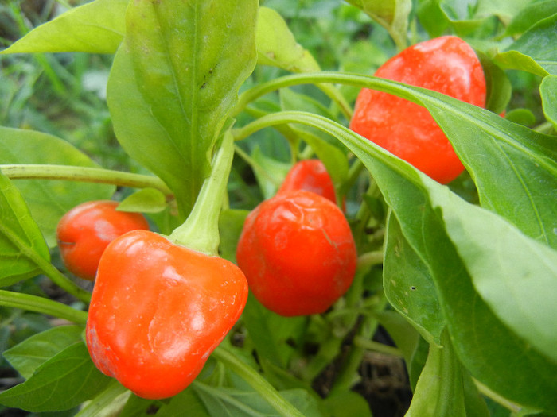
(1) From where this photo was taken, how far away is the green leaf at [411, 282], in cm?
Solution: 14.1 cm.
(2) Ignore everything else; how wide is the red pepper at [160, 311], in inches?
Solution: 1.0 in.
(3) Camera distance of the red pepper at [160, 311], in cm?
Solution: 12.8 cm.
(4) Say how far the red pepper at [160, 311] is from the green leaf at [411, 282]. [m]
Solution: 0.047 m.
